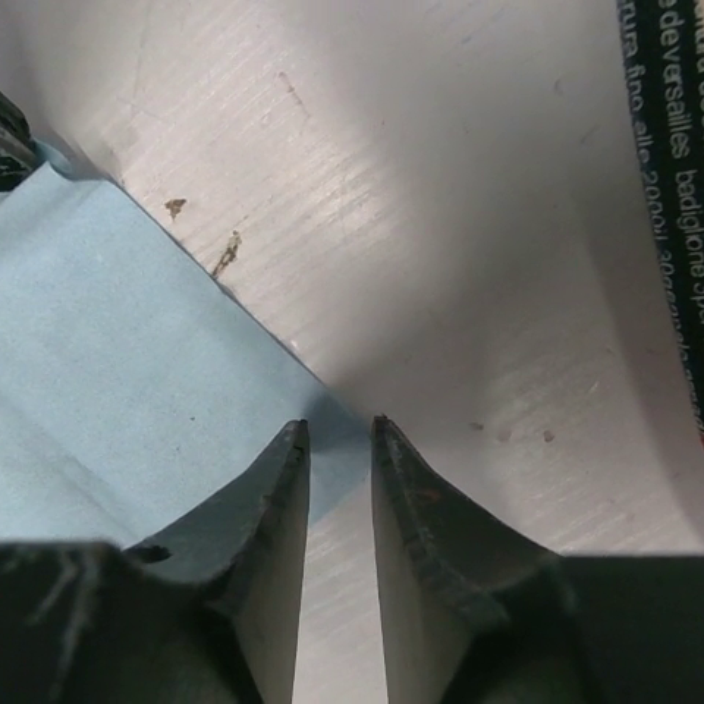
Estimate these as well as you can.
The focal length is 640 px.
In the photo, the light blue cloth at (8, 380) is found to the left of the gripper.
